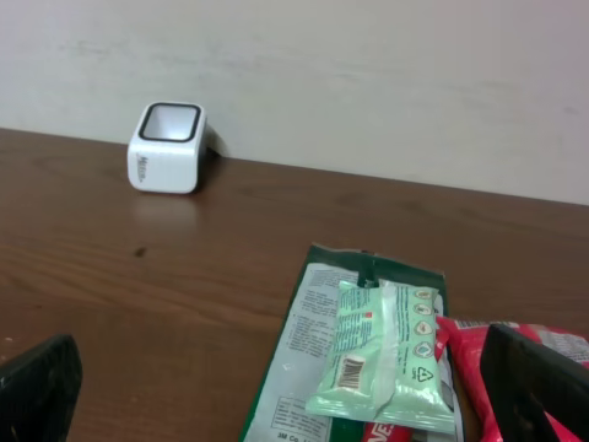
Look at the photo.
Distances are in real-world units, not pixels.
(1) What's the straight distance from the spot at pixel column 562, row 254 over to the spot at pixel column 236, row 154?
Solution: Around 46 centimeters.
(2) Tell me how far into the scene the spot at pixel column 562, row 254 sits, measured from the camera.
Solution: 48 centimeters or so.
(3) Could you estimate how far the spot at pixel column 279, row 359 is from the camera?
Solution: The camera is 29 centimeters from the spot at pixel column 279, row 359.
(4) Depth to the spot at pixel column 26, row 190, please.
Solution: I'd say 48 centimeters.
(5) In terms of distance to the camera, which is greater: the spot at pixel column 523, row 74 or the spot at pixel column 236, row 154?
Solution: I'd go with the spot at pixel column 236, row 154.
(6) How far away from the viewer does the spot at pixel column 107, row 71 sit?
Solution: I'd say 59 centimeters.
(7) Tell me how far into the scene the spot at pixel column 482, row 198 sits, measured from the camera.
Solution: It's 59 centimeters away.
